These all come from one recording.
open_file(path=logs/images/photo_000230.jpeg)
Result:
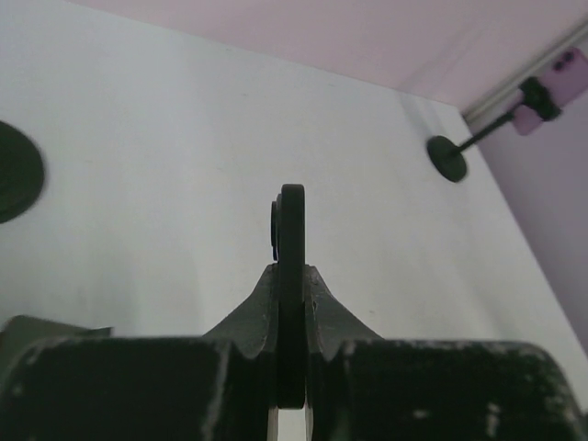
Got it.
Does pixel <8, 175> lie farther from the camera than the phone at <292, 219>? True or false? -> true
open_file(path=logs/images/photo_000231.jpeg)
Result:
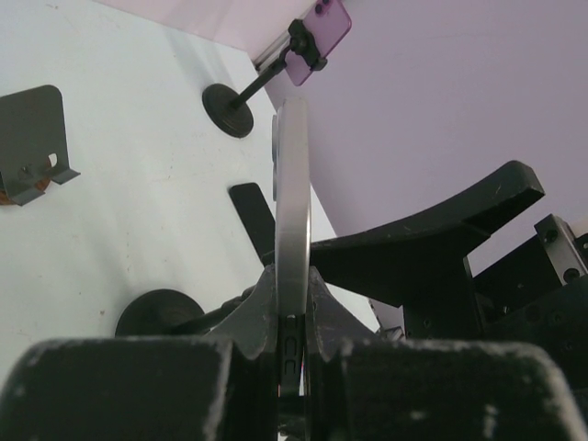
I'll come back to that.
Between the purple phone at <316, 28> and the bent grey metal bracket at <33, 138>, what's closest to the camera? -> bent grey metal bracket
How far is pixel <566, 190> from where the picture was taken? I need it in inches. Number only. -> 25
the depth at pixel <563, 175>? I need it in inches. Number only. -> 25
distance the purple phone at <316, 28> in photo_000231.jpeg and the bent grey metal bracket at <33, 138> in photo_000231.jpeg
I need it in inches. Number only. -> 17
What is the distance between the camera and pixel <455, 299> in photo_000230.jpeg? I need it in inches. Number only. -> 23
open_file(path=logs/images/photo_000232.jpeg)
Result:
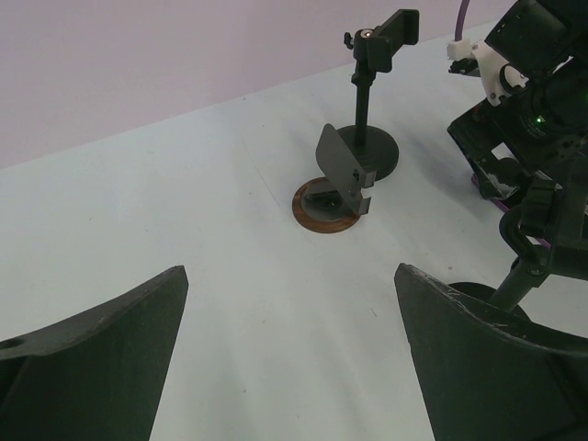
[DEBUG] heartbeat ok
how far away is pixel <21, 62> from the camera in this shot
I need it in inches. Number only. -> 19
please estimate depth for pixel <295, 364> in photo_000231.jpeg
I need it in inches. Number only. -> 4
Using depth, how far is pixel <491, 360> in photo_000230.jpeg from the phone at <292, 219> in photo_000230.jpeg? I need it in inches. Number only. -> 3
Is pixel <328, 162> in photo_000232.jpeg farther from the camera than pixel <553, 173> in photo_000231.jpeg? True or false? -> false
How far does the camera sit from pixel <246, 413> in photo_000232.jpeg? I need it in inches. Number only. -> 13
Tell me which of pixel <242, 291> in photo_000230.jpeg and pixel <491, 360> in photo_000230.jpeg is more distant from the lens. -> pixel <242, 291> in photo_000230.jpeg
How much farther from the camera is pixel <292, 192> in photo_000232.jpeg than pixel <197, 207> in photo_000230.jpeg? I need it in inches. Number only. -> 3
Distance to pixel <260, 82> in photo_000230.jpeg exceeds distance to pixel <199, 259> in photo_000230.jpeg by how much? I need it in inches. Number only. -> 7
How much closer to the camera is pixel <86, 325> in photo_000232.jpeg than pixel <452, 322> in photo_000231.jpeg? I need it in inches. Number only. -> 4
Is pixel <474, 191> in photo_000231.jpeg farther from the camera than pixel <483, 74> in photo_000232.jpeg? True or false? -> false
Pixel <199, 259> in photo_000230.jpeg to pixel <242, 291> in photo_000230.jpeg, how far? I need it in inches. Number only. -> 2
